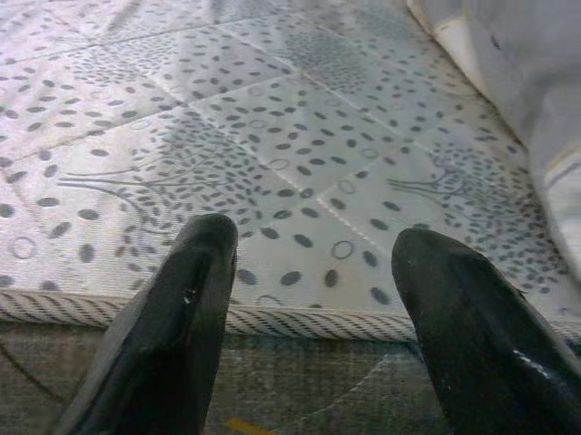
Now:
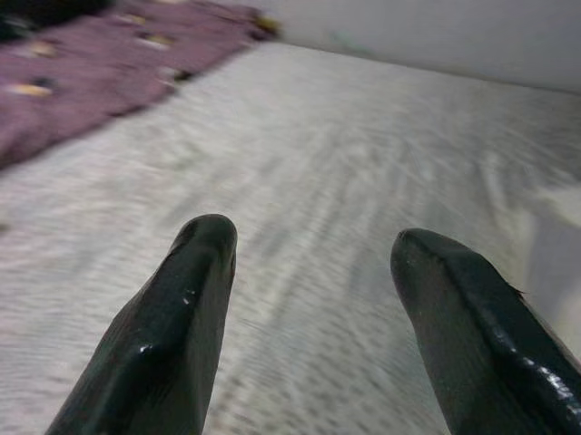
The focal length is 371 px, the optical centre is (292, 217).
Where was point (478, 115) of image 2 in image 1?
out of view
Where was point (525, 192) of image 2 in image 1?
out of view
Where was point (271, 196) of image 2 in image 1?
out of view
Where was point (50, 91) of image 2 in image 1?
out of view
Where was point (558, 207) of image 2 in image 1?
out of view
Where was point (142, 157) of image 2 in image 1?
out of view
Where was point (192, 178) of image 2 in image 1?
out of view
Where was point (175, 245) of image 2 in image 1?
on the gripper
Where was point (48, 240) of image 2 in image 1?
out of view
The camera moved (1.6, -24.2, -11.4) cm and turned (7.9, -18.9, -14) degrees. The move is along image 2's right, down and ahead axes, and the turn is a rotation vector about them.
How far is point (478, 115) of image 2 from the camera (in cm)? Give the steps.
Same point in image 1: out of view, so can't triangulate
Depth ≈ 96.5 cm
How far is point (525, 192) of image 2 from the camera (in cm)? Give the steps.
Same point in image 1: out of view, so can't triangulate
Depth ≈ 70.7 cm
